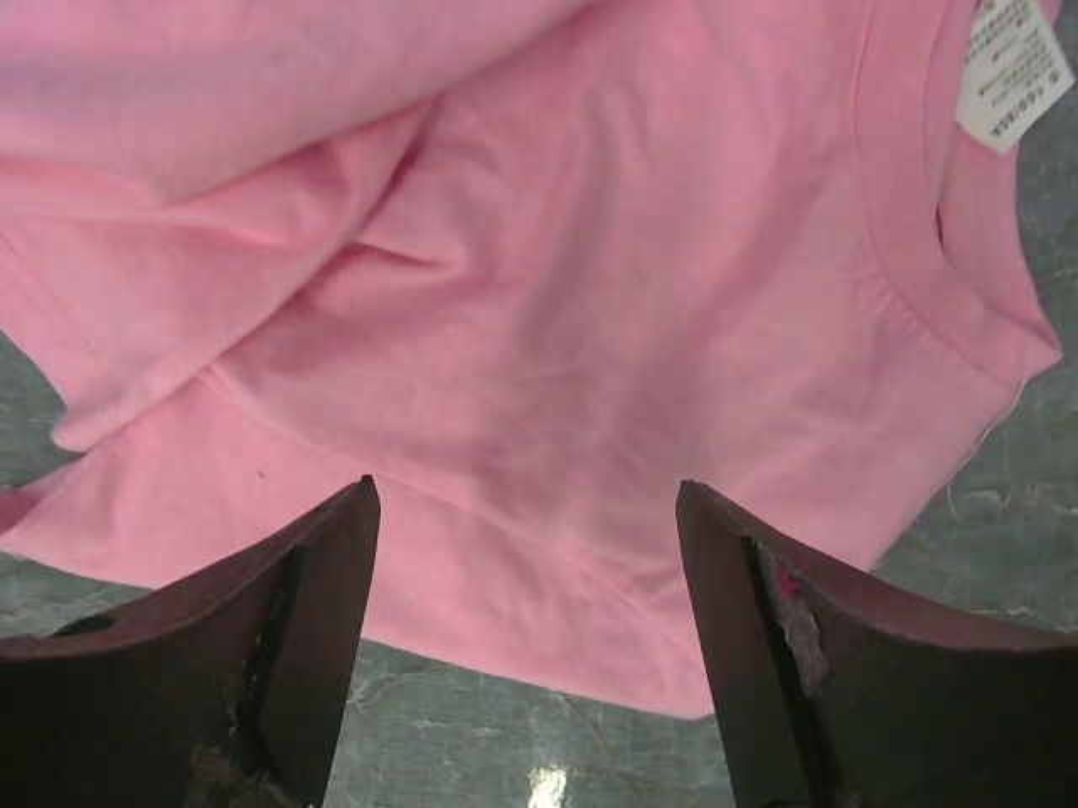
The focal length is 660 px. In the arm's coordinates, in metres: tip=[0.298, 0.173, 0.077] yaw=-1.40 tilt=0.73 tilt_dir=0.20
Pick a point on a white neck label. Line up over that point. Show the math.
White neck label: at (1008, 69)
Going straight down, the gripper lands at: (534, 444)
Error right in the picture ~ 0.138 m
Error up in the picture ~ 0.110 m
Picture right, in the arm's axes = (cos(yaw), sin(yaw)) = (cos(-1.40), sin(-1.40)) = (0.170, -0.985)
Picture up, in the arm's axes = (-sin(yaw), cos(yaw)) = (0.985, 0.170)
Move = error right * picture right + error up * picture up = 0.138 * (0.170, -0.985) + 0.110 * (0.985, 0.170) = (0.132, -0.117) m
Goal = tip + move = (0.298, 0.173) + (0.132, -0.117) = (0.430, 0.056) m
Length of the move = sqrt(0.132**2 + (-0.117)**2) = 0.176 m
Lined up already (within 0.02 m)? 0.176 >= 0.02, so no
